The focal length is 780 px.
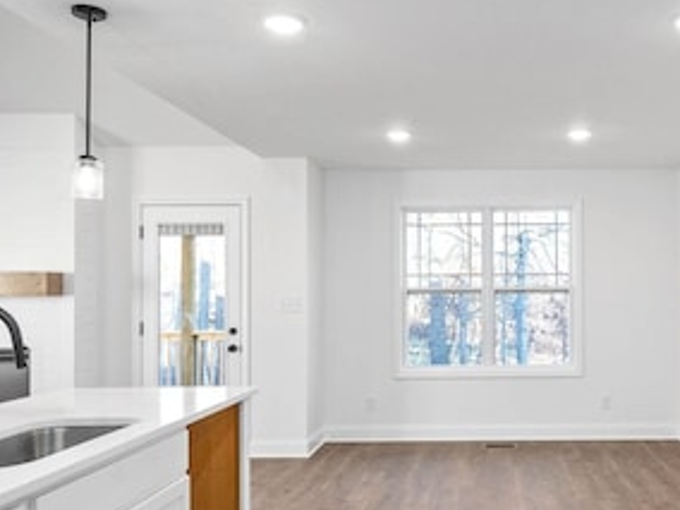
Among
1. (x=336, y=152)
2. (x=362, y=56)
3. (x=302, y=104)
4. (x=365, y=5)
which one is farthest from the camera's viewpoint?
(x=336, y=152)

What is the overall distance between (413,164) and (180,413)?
4.21 m

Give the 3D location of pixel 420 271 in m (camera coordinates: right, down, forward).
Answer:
(0.75, 0.15, 7.14)

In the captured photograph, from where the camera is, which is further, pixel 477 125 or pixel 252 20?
pixel 477 125

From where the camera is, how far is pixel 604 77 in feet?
12.7

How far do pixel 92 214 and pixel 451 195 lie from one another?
297 cm

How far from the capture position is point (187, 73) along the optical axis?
415cm

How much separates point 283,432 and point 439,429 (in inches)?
54.8

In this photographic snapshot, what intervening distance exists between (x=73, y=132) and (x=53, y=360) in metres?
1.76

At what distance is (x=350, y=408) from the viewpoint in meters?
7.15

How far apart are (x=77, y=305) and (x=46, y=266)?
365 mm

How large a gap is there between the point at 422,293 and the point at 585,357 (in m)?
1.59

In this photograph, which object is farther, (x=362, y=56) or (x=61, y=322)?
(x=61, y=322)

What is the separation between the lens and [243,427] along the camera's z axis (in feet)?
12.3

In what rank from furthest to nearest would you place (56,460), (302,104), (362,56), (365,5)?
(302,104) → (362,56) → (365,5) → (56,460)

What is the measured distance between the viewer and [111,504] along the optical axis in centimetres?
246

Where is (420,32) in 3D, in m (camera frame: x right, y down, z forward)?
(0.35, -0.93, 3.33)

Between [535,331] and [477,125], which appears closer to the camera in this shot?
[477,125]

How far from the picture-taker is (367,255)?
717cm

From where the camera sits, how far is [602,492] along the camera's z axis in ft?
16.3

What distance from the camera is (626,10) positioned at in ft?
9.57

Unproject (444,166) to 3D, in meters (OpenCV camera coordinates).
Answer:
(0.94, -0.78, 6.92)

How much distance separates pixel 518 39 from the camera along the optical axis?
3.34 meters
